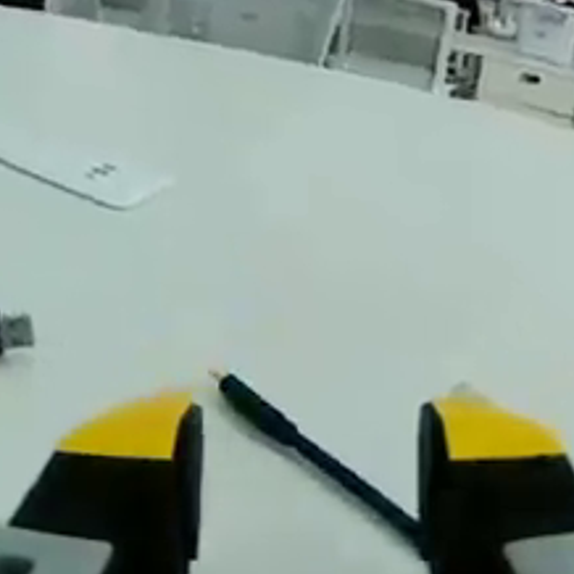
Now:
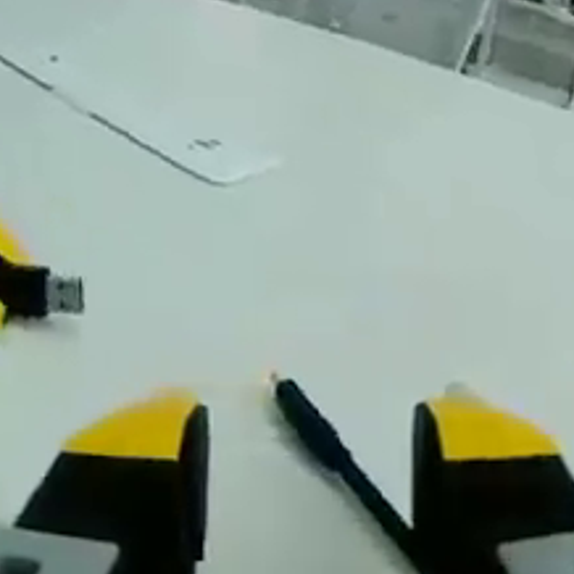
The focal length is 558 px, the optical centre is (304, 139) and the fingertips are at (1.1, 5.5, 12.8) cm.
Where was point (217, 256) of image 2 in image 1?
[137, 275]
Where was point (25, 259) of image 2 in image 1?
out of view
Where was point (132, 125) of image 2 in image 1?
[29, 160]
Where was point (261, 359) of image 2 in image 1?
[202, 360]
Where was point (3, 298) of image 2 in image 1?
out of view
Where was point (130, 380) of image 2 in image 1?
[91, 398]
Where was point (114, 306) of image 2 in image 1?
[60, 334]
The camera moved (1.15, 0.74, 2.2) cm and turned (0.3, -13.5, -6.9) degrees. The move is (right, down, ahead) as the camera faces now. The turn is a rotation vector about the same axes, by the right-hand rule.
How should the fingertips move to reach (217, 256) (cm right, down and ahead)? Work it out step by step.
Match in image 1: (137, 275)
Lens distortion: too large to triangulate
Estimated depth ≈ 23.0 cm
Right of the camera ≈ -3.7 cm
Down from the camera ≈ 5.0 cm
From the fingertips = (right, down, depth) - fingertips = (-3.7, 5.0, 23.0) - (1.1, 5.5, 12.8) = (-4.8, -0.5, 10.2) cm
If I closed now, would that point be between the fingertips? no
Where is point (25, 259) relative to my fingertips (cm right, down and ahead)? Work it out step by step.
Match in image 1: out of view, so can't triangulate
Estimated depth ≈ 17.4 cm
Right of the camera ≈ -9.7 cm
Down from the camera ≈ 4.2 cm
From the fingertips = (right, down, depth) - fingertips = (-9.7, 4.2, 17.4) - (1.1, 5.5, 12.8) = (-10.8, -1.3, 4.6) cm
If I closed now, would that point be between the fingertips? no
